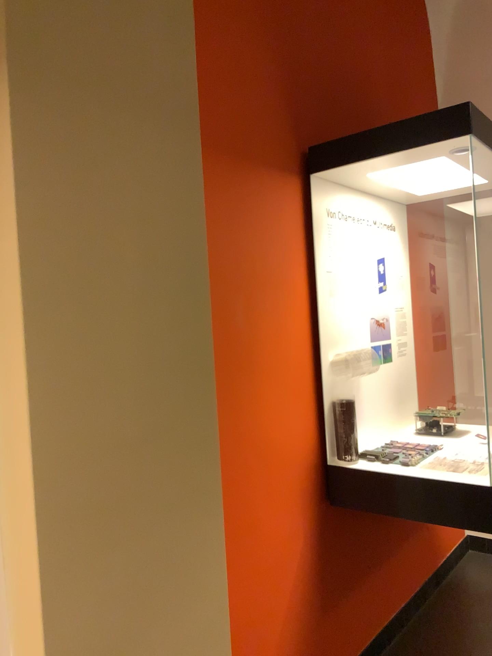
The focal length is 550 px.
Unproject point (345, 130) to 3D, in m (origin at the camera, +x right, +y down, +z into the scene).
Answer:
(0.44, -0.82, 2.38)

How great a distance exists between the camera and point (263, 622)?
1744mm

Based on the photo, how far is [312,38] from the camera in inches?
85.4

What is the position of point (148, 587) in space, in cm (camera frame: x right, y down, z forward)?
(-22, 60, 124)

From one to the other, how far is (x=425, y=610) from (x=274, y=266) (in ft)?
6.13

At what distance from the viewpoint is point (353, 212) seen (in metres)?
2.33

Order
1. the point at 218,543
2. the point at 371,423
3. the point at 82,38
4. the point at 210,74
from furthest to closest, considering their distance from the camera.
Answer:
the point at 371,423 → the point at 210,74 → the point at 218,543 → the point at 82,38

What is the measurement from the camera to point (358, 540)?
2268mm

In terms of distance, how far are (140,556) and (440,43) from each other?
10.7 ft

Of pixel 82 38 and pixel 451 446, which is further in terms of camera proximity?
pixel 451 446

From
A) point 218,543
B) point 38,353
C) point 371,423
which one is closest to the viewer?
point 38,353

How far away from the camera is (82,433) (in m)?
1.12

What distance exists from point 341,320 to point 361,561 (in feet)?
3.31

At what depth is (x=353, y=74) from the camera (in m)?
2.44

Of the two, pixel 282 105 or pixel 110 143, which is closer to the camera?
pixel 110 143

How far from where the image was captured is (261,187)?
1866 millimetres

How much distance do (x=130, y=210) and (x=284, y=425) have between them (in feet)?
3.18

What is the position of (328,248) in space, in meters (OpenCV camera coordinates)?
(0.32, -0.28, 2.14)

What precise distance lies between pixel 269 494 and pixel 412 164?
4.19 feet

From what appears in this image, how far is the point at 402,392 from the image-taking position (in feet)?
8.65

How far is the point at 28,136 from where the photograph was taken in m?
1.05

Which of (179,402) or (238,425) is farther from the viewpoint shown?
(238,425)

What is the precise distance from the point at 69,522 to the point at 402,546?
2.02m
